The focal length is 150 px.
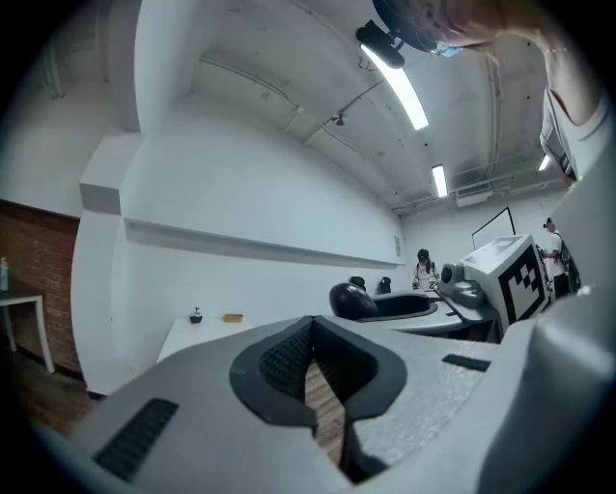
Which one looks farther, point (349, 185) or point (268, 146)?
point (349, 185)

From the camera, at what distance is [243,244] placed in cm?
140.7

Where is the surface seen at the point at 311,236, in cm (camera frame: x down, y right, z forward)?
(-13.1, 4.2, 178.2)

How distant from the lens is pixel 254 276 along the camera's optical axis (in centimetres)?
142.0

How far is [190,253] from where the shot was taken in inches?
42.85

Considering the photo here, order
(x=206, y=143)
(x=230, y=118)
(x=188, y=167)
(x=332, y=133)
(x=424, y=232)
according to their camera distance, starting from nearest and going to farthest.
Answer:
1. (x=188, y=167)
2. (x=206, y=143)
3. (x=230, y=118)
4. (x=332, y=133)
5. (x=424, y=232)

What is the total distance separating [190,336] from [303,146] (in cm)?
257.7

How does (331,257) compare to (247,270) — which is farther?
(331,257)

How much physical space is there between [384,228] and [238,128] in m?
3.412

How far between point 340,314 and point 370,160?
319.2 cm

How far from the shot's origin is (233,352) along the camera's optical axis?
0.180 feet

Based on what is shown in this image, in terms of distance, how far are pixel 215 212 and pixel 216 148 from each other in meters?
0.722

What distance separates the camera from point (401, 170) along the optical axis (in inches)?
103.30

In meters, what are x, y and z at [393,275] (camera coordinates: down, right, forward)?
(0.745, 2.240, 3.480)

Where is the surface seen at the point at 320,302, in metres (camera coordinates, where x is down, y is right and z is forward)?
(0.740, 0.161, 1.887)

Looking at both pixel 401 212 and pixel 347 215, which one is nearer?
pixel 347 215

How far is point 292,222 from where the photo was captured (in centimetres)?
163.5

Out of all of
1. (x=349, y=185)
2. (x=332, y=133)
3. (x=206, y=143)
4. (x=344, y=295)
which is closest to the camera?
(x=344, y=295)

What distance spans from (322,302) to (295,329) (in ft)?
6.482

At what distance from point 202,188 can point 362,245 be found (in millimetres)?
2417

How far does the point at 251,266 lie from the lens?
4.666 ft

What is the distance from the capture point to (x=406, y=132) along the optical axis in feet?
5.808

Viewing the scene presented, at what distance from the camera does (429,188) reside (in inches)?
117.36
